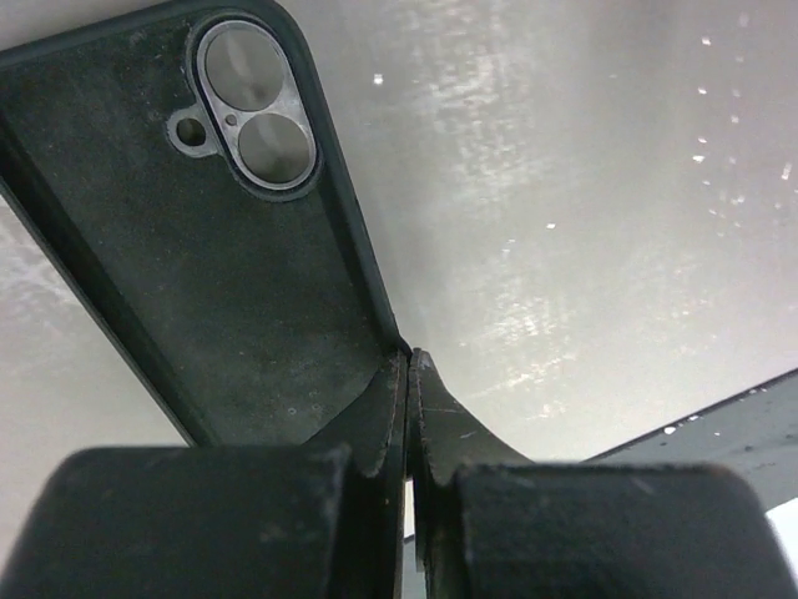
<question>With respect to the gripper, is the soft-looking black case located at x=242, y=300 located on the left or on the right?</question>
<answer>Left, I think.</answer>
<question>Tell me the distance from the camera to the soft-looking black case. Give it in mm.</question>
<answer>140mm from the camera.</answer>
